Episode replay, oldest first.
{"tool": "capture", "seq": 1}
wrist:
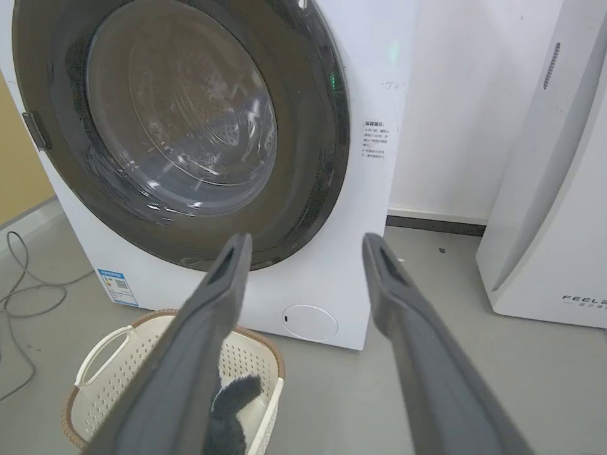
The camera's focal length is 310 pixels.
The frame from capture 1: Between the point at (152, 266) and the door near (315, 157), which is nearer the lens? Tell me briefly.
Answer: The door near (315, 157).
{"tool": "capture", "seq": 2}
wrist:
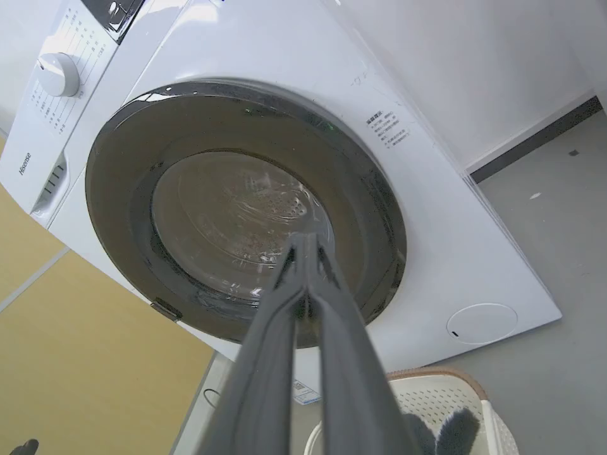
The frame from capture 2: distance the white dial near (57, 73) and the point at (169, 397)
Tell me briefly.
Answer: Approximately 109.5cm.
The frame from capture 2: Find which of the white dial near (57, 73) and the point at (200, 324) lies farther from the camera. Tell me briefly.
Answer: the point at (200, 324)
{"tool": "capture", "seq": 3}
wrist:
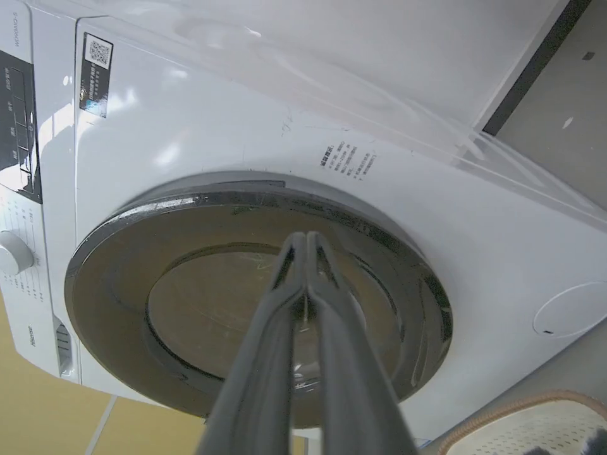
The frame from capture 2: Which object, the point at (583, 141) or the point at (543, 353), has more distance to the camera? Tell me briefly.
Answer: That's the point at (583, 141).
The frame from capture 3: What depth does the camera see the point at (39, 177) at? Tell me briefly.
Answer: The depth is 32.1cm.
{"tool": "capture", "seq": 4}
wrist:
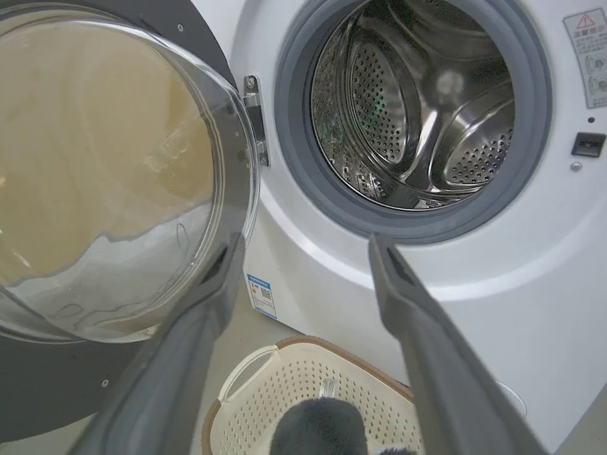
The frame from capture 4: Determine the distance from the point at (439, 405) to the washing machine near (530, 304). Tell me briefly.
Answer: Straight line: 38.7cm.
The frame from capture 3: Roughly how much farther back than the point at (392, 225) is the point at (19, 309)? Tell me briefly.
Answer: Approximately 15.5cm.
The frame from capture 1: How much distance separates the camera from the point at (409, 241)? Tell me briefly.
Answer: That's 99.1cm.
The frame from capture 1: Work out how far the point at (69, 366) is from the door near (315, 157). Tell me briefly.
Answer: About 69.5cm, straight-line.
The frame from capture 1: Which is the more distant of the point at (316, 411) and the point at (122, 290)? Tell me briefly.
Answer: The point at (122, 290).
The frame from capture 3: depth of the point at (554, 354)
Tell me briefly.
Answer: About 48.2cm from the camera.
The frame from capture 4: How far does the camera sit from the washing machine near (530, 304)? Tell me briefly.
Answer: It's about 35.9cm away.
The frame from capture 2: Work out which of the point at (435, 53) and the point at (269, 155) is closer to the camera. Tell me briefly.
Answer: The closer one is the point at (269, 155).
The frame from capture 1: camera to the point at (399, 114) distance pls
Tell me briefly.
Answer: About 36.5cm.
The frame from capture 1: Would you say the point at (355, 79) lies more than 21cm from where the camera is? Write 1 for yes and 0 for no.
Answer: 1
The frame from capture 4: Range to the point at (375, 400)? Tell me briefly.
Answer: The camera is 46.7cm from the point at (375, 400).
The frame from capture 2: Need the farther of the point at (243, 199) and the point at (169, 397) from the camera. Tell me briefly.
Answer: The point at (169, 397).
